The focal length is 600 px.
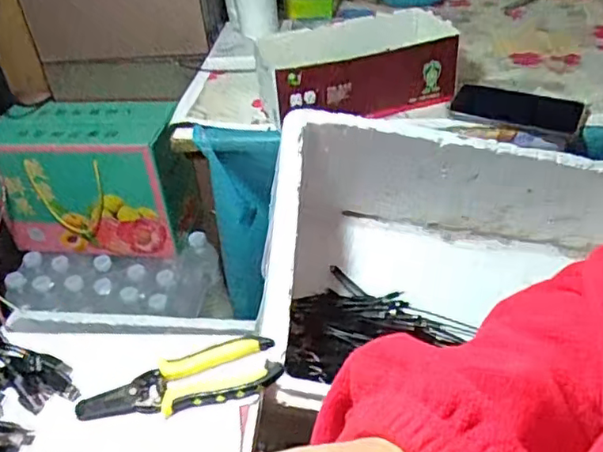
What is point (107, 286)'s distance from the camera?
105.0 cm

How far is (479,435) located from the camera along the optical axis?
25.2 cm

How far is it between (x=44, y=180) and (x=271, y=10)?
482mm

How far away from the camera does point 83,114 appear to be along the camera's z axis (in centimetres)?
104.1

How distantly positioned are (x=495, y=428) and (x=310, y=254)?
60.6cm

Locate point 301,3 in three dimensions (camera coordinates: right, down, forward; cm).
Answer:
(0.1, -39.5, 106.3)

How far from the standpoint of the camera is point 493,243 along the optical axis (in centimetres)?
88.0

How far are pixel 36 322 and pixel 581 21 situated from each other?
40.60 inches

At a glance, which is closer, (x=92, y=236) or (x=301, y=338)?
(x=301, y=338)

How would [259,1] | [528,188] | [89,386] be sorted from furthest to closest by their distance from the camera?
[259,1], [528,188], [89,386]

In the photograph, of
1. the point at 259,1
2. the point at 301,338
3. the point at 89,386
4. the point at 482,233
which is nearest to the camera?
the point at 89,386

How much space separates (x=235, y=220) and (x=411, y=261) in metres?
0.267

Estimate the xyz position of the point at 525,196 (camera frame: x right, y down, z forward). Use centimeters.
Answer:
(29.1, -3.8, 78.1)

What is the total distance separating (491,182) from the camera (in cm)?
76.0

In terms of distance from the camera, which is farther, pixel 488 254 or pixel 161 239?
pixel 161 239

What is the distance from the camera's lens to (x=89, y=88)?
3.497ft

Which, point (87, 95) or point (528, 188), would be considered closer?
point (528, 188)

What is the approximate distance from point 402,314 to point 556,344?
419 millimetres

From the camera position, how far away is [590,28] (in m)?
0.987

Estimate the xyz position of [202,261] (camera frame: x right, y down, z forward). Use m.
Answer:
(-0.185, 0.067, 1.114)

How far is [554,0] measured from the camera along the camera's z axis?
1051mm

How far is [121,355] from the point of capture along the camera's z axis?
0.536 metres

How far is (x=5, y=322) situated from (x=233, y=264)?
0.395 meters
